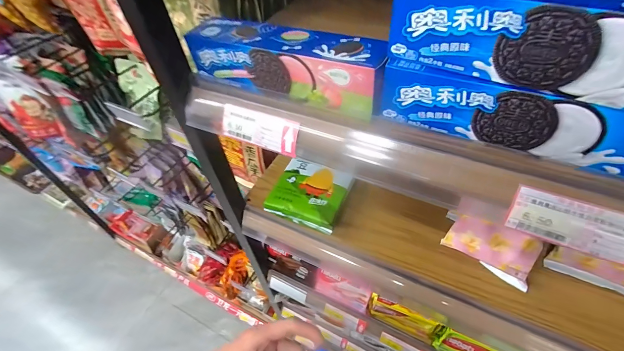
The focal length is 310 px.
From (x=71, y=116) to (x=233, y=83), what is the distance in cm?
79.5

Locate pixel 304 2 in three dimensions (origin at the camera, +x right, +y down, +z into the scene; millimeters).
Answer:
(-13, -284, 505)

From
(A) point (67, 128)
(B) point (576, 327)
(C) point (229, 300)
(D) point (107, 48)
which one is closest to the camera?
(B) point (576, 327)

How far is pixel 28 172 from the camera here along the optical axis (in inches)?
78.69

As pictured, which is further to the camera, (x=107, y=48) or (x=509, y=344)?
(x=107, y=48)

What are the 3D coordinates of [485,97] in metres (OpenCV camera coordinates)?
(0.126, -0.056, 0.223)

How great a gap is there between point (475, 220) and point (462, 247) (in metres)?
0.044

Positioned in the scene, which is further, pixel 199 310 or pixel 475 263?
pixel 199 310

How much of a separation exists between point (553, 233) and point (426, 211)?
0.925 feet

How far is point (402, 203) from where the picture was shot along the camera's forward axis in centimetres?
52.0

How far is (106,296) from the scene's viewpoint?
1.664 metres

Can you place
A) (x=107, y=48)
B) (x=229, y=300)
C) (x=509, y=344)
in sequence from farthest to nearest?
1. (x=229, y=300)
2. (x=107, y=48)
3. (x=509, y=344)

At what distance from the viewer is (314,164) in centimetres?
52.8

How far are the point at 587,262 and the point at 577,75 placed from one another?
34.0 cm

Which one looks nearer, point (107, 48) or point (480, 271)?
point (480, 271)

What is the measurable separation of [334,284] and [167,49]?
0.527 meters

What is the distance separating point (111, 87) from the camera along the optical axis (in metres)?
0.845

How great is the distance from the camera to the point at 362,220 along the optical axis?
519mm

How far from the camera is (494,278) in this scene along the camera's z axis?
1.433 feet

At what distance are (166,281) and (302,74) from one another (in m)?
1.709

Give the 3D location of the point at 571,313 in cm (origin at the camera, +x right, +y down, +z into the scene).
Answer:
(34.3, 18.2, 40.5)

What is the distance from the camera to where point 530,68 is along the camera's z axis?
0.198 metres

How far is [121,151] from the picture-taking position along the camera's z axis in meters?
1.142
